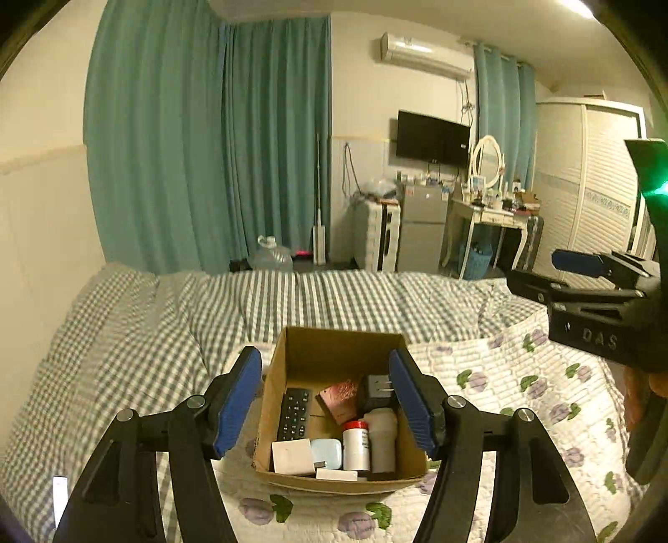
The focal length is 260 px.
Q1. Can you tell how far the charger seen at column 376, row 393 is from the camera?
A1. About 12.8 inches

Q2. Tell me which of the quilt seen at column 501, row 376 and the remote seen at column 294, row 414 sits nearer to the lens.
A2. The remote

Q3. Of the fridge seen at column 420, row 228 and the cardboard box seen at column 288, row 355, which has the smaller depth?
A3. The cardboard box

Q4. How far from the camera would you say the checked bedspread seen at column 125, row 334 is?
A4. About 15.4 inches

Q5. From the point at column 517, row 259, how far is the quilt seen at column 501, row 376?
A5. About 92.3 inches

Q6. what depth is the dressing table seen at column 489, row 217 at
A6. About 71.6 inches

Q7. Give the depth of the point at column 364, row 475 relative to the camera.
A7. About 10.7 inches

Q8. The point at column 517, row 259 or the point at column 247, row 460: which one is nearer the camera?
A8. The point at column 247, row 460

